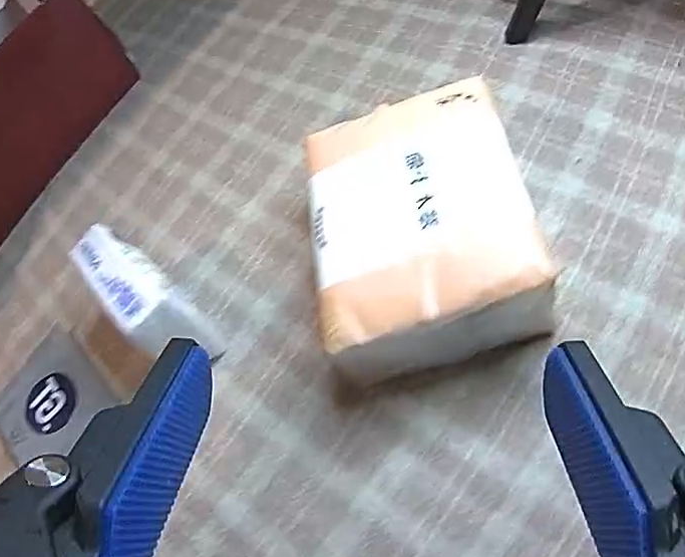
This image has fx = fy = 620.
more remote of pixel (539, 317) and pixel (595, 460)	pixel (539, 317)
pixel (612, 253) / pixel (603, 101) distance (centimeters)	8.5
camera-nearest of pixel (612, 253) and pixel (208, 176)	pixel (612, 253)
